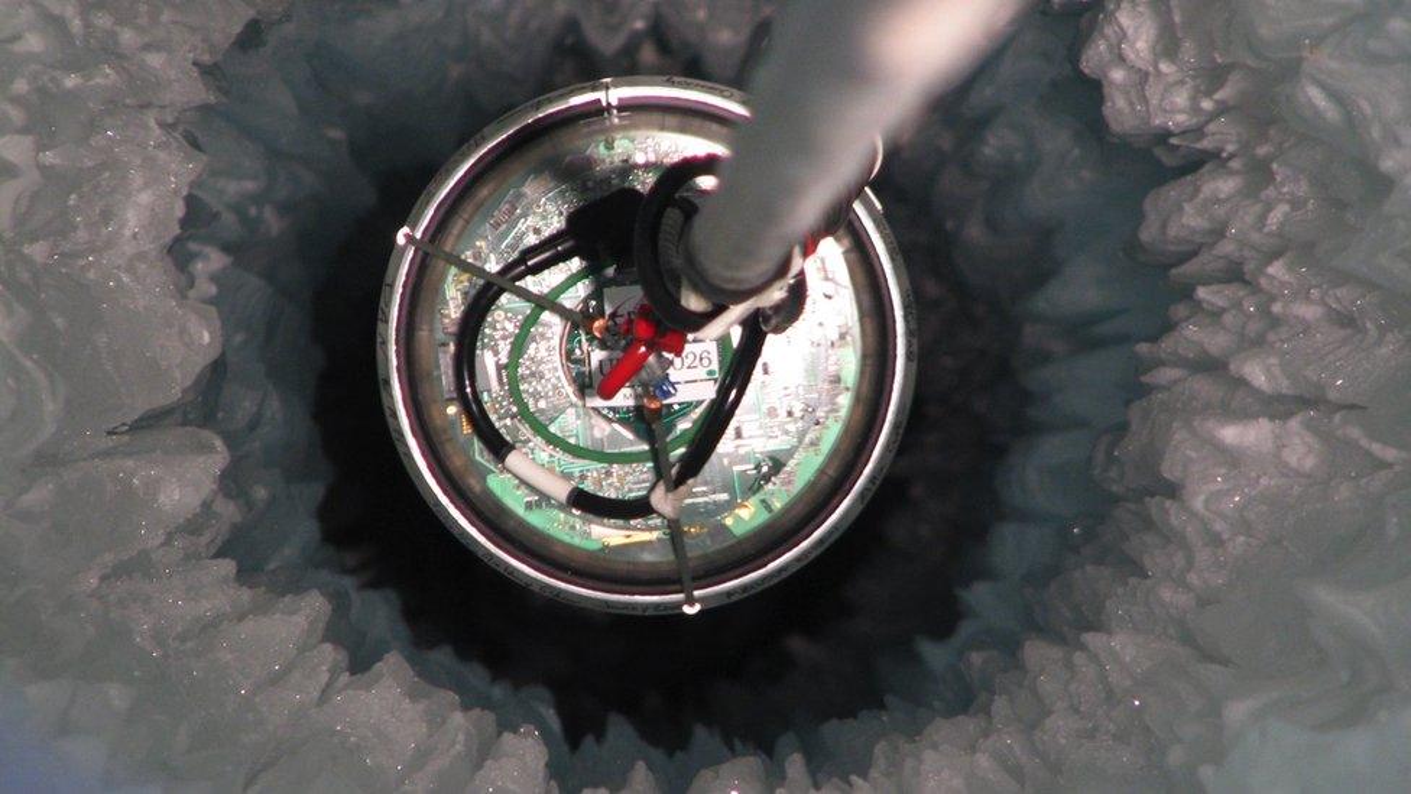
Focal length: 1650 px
**Question:** Before I do anything, I need to know how wide the circuit board at <571, 368> is.
1: 103.2 cm
2: 27.7 cm
3: 53.5 cm
**Answer:** 2

**Question:** how wide would u say the metal rim at <399, 376> is
1: 34.5 cm
2: 20.8 cm
3: 94.7 cm
4: 57.2 cm
**Answer:** 1

**Question:** camera to the metal rim at <399, 376> distance pls
1: 156.5 cm
2: 105.8 cm
3: 231.5 cm
4: 342.4 cm
**Answer:** 2

**Question:** At what distance from the camera does the thin wire at <671, 521> appear?
1: 57.3 cm
2: 103.0 cm
**Answer:** 2

